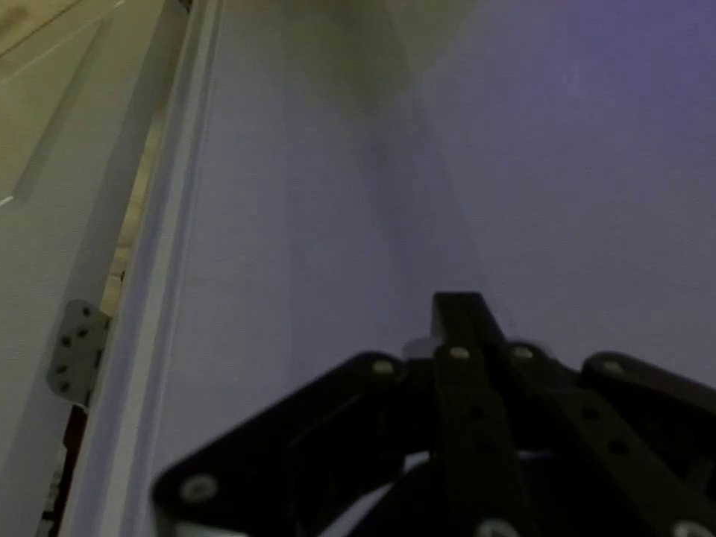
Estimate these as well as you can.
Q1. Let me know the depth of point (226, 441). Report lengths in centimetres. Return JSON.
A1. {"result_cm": 9.6}

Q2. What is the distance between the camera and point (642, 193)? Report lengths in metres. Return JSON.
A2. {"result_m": 0.357}

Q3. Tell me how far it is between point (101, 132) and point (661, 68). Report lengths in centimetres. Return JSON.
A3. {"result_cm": 56.7}

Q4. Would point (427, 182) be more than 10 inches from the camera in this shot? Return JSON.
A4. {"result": true}

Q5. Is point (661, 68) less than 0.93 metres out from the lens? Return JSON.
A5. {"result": true}

